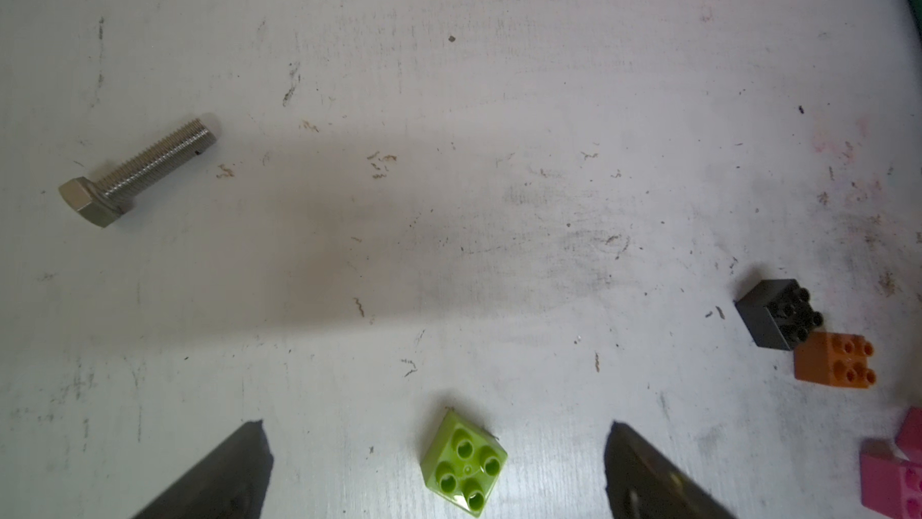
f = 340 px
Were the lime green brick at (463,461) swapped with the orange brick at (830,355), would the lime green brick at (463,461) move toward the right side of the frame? yes
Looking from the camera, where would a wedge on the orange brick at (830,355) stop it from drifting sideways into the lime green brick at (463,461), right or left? left
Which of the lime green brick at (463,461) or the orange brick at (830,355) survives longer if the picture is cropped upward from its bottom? the orange brick
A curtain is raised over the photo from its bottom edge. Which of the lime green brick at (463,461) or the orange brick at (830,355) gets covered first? the lime green brick
